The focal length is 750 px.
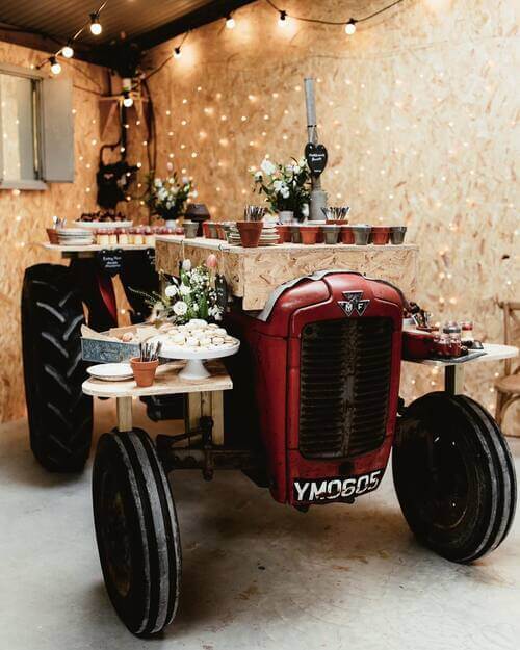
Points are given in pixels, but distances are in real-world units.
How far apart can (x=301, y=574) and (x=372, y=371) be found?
96cm

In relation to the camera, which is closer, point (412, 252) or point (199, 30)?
point (412, 252)

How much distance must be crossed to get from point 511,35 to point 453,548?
3372 millimetres

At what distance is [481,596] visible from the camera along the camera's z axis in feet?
10.2

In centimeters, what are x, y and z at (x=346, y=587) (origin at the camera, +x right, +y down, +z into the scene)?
(37, 111, 318)

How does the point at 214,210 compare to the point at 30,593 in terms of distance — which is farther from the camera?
the point at 214,210

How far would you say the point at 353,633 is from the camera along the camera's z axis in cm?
282

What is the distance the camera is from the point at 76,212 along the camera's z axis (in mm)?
6168

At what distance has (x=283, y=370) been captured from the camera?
2.97 metres

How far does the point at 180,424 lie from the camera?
18.0 feet

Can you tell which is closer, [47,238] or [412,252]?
[412,252]

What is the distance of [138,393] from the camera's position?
2.79 m

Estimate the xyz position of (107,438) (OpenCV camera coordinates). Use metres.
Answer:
(-0.59, 0.44, 2.93)

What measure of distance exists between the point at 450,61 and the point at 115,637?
165 inches

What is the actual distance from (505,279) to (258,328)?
2680 mm

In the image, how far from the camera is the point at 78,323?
173 inches

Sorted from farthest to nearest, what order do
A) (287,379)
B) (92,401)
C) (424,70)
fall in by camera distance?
(424,70) → (92,401) → (287,379)

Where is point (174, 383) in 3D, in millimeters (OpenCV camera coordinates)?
(-335, 227, 2934)

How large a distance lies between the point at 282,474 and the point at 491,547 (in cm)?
98

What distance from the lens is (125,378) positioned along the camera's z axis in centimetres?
296

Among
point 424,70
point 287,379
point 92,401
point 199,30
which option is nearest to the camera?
point 287,379

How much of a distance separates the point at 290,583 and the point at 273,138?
3.76m

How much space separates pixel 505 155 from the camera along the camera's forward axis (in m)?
5.05
